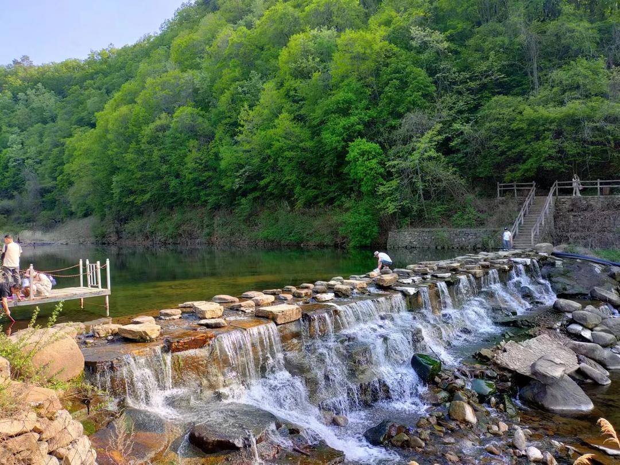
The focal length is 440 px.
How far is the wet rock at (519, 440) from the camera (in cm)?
605.3
